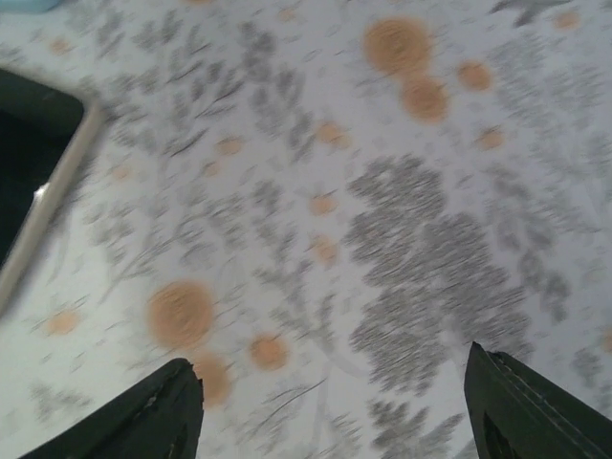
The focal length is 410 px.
> The point at <520, 318> — depth?
About 9.3 inches from the camera.
> Range to the point at <332, 32>?
The point at <332, 32> sits about 10.8 inches away.
> The point at <411, 104> is how far from the camera?
Roughly 10.4 inches.
> camera distance: the point at <195, 438> less than the point at <498, 61>? Return a boolean.
true
> The point at <446, 404> is how far from the camera?
9.0 inches or so.
